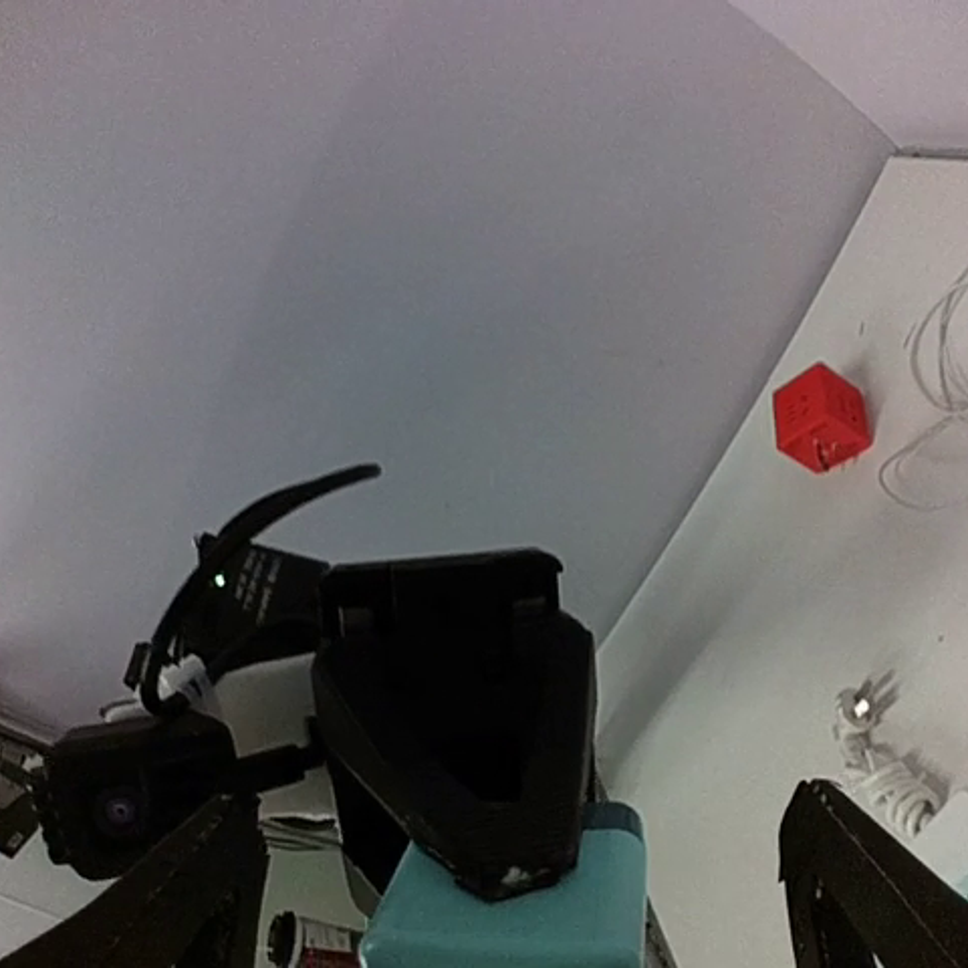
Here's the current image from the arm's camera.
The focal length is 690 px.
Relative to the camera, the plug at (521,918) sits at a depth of 84 mm.
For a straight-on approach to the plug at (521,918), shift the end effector 0 mm to the right and 4 mm down.
